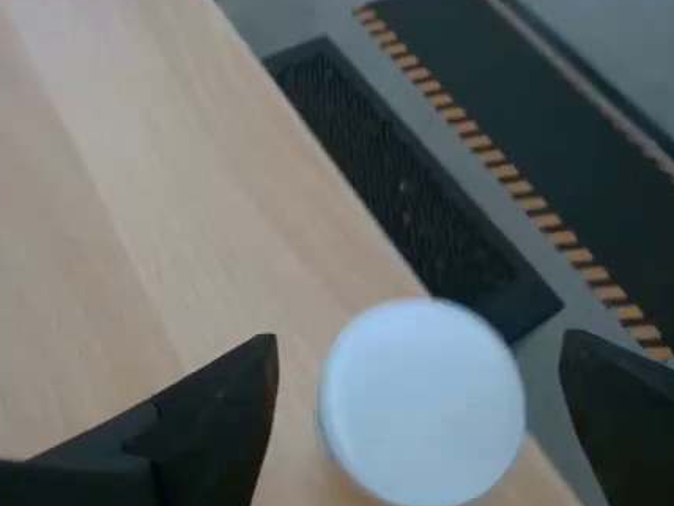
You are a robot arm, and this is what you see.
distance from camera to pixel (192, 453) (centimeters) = 6.8
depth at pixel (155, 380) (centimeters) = 17.0
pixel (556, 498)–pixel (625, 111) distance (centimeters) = 182.8
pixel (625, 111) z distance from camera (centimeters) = 164.8
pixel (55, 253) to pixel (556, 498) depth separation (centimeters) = 3.7
